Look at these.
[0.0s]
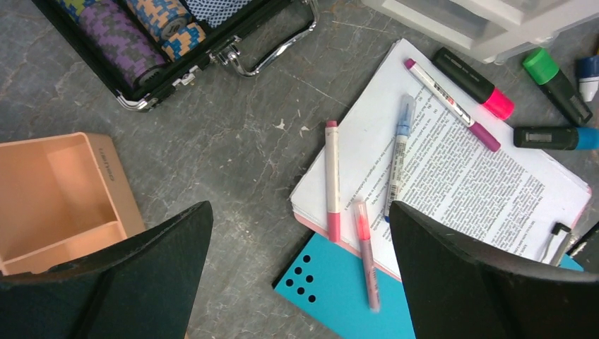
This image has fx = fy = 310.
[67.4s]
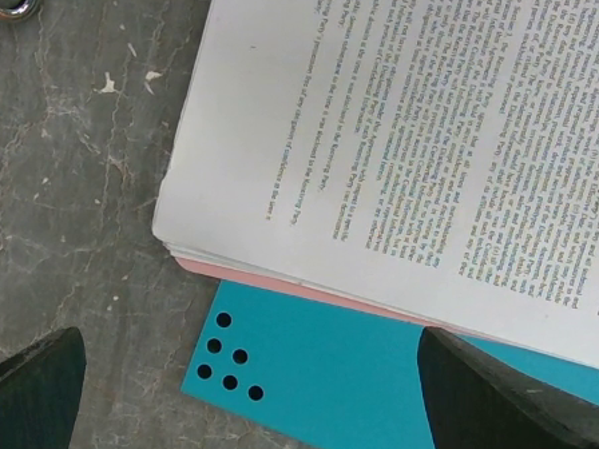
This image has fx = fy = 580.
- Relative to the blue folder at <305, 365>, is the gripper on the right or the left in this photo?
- Left
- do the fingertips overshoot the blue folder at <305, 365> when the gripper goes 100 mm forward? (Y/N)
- Y
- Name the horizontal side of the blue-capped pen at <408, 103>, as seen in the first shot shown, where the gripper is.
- Left
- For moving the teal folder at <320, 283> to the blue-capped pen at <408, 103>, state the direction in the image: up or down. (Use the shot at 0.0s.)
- Up
